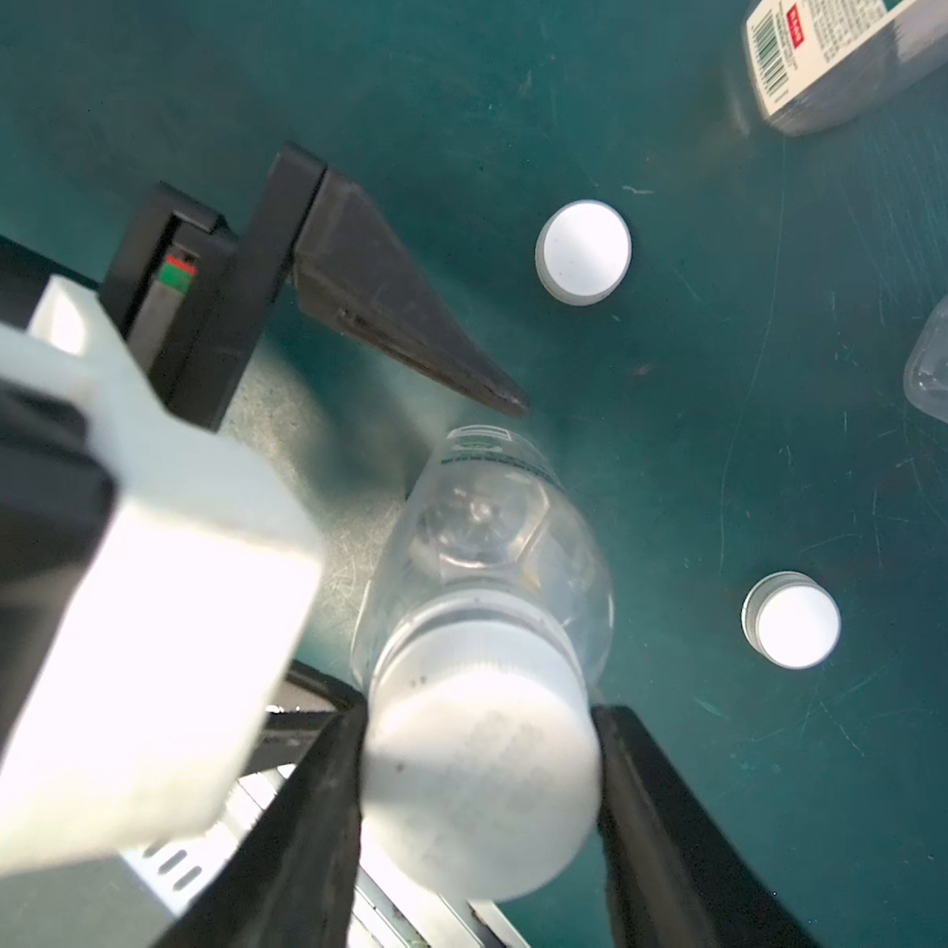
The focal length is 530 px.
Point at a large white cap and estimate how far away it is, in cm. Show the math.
Pixel: (479, 752)
Edges: (363, 758), (600, 758)
Apparent size = 600 - 363 = 237 px
Actual size: about 3.6 cm
Distance = focal length * actual size / apparent size = 530 * 3.6 / 237 = 8.1 cm
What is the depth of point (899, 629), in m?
0.260
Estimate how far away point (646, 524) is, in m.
0.254
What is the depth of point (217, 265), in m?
0.107
